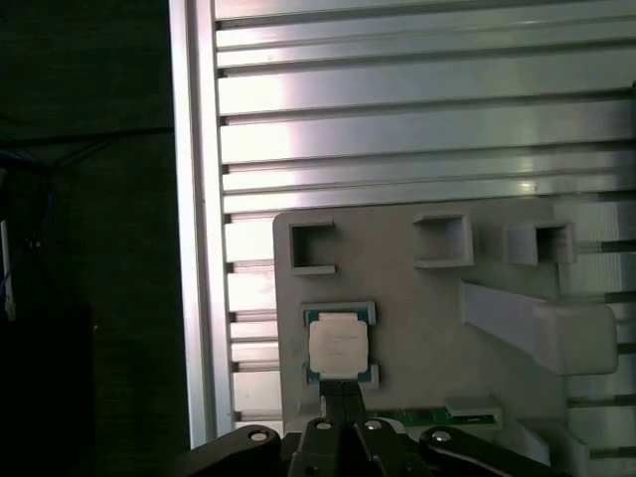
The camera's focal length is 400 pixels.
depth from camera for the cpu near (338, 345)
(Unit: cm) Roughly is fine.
It's roughly 29 cm from the lens.
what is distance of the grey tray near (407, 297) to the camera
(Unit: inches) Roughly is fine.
The grey tray near (407, 297) sits about 12 in away.
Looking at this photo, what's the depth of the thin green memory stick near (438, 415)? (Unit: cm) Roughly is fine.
Estimated at 29 cm.
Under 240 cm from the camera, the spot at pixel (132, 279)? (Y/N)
Y.
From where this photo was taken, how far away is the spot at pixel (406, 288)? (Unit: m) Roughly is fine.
It's roughly 0.31 m from the lens.
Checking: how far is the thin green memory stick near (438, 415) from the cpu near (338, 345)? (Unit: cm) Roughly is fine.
About 9 cm.
